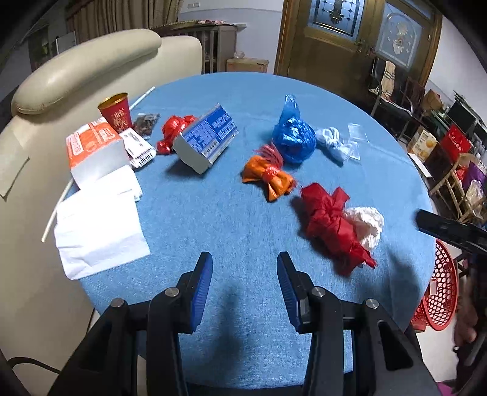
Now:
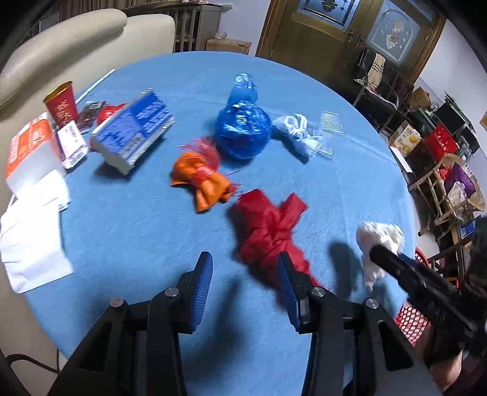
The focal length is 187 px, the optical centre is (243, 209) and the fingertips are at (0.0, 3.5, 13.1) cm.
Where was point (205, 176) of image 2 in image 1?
[274, 173]
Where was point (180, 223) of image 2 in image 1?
[254, 211]
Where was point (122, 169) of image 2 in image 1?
[197, 169]
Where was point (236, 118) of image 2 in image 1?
[291, 130]
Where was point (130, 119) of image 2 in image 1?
[207, 127]
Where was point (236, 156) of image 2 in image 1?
[293, 160]
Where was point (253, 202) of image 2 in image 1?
[312, 192]
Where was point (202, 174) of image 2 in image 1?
[272, 172]
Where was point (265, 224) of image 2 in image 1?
[323, 206]
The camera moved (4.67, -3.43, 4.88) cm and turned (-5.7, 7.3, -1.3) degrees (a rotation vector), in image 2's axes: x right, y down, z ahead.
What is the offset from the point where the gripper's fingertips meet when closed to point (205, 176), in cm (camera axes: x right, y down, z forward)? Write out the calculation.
Same point in image 1: (274, 173)
Lens distortion: small
Corrected for the turn = (274, 173) rotated by (5.7, -7.3, 1.3) degrees = (251, 154)
Shift in x = 251 - 205 = 46 px
Pixels from centre = 251 - 243 = 8 px
Depth = (focal length * move right - pixels from centre * move ahead) / shift = (187 * 4.67 - 8 * 4.88) / 46 = (873.29 - 39.04) / 46 = 834.25 / 46 = 18.1 cm
Right of the camera = (x - centre x) * depth / focal length = (205 - 243) * 18.1 / 187 = -3.7 cm
Down from the camera = (y - centre y) * depth / focal length = (176 - 209) * 18.1 / 187 = -3.2 cm
From the fingertips = (right, down, depth) - fingertips = (-3.7, -3.2, 18.1) - (0.0, 3.5, 13.1) = (-3.7, -6.7, 5.0) cm
Is that point where the fingertips would close? no
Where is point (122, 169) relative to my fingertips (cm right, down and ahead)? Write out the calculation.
Same point in image 1: (197, 169)
Lens distortion: too large to triangulate
Depth ~ 17.1 cm
Right of the camera ~ -13.2 cm
Down from the camera ~ -4.3 cm
From the fingertips = (right, down, depth) - fingertips = (-13.2, -4.3, 17.1) - (0.0, 3.5, 13.1) = (-13.2, -7.8, 4.0) cm
Is that point where the fingertips would close? no
